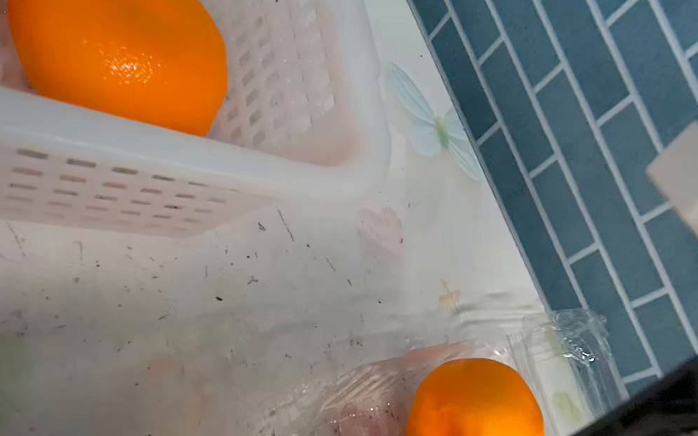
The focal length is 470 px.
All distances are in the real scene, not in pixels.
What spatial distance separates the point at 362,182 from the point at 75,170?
0.088 meters

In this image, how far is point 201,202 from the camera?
0.200 m

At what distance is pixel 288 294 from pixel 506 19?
0.354 meters

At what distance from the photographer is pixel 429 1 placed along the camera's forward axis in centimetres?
54.2

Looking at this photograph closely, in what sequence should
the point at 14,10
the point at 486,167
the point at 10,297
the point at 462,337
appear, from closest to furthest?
1. the point at 10,297
2. the point at 14,10
3. the point at 462,337
4. the point at 486,167

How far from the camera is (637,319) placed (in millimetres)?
394

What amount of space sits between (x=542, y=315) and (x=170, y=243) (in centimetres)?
29.6

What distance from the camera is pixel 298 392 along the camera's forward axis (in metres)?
0.239

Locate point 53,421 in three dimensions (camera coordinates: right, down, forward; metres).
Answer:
(-0.103, 0.070, 0.189)

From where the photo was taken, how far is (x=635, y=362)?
0.398 m

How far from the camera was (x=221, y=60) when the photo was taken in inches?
9.50

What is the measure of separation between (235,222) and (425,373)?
0.137 meters

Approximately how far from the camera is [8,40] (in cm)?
25.2

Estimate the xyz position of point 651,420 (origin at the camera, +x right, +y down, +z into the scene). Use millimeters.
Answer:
(74, 46, 99)

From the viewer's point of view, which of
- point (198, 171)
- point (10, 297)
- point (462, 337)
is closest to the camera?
point (198, 171)

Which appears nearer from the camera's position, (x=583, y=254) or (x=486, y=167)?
(x=583, y=254)

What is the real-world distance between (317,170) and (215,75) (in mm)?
78

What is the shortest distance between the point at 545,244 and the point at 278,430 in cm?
33.8

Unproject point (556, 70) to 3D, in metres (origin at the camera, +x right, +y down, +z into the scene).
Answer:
(0.194, -0.127, 0.439)

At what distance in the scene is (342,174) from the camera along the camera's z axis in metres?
0.184

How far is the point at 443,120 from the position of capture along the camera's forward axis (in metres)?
0.436

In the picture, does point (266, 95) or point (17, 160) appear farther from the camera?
point (266, 95)

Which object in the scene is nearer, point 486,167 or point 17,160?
point 17,160
